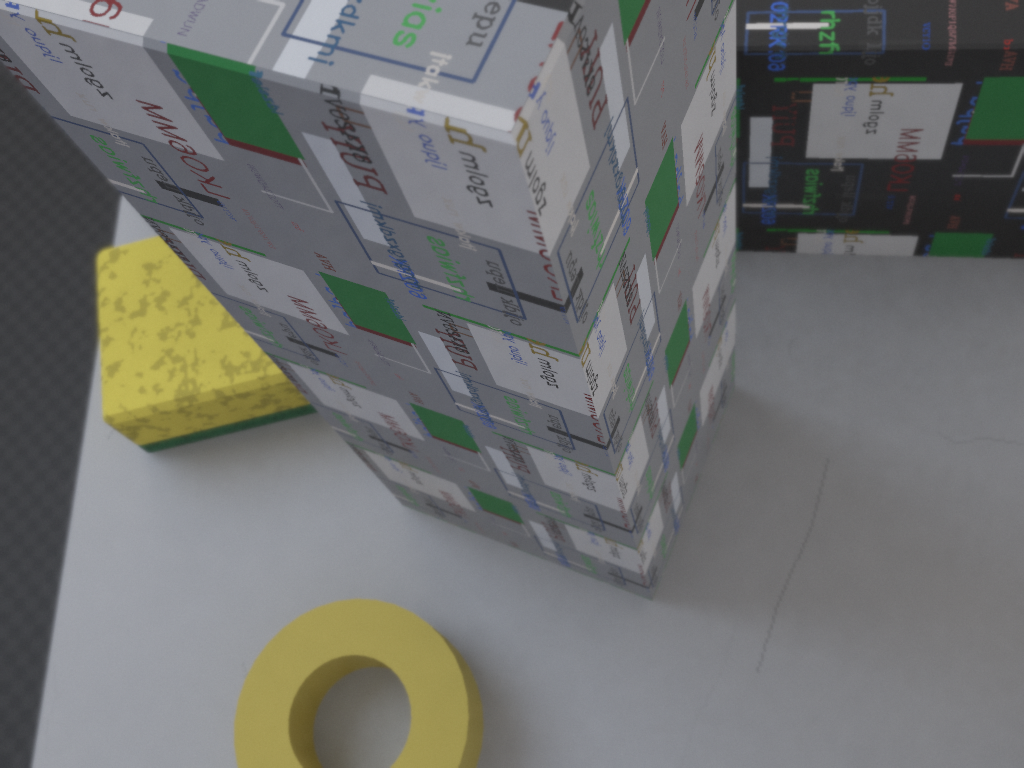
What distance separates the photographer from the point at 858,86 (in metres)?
0.262

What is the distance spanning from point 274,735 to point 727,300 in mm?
155

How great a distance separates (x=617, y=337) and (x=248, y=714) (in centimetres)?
16.9

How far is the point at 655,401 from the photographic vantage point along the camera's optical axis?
22.1 cm

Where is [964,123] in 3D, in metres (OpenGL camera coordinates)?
(0.106, 0.061, -0.270)

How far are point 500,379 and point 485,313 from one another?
0.085ft

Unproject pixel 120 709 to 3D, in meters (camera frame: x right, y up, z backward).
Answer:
(-0.109, -0.090, -0.319)

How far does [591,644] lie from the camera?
0.303 meters

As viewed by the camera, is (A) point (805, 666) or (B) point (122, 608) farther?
(B) point (122, 608)

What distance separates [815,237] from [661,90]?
0.182 m

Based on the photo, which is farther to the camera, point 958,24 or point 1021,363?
point 1021,363

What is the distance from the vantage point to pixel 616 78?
13.6 cm

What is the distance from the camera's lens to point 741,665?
0.294 m

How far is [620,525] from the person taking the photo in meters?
0.241

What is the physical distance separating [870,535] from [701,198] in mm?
136

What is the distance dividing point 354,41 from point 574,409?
0.078 meters

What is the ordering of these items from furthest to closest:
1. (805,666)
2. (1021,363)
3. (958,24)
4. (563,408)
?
(1021,363), (805,666), (958,24), (563,408)

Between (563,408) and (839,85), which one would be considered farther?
(839,85)

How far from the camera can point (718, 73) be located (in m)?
0.185

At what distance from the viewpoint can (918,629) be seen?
0.290 m

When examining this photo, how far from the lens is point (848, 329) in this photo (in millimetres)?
324

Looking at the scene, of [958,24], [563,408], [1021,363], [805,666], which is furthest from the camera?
[1021,363]

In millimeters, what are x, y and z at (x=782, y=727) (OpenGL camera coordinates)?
(68, -86, -287)
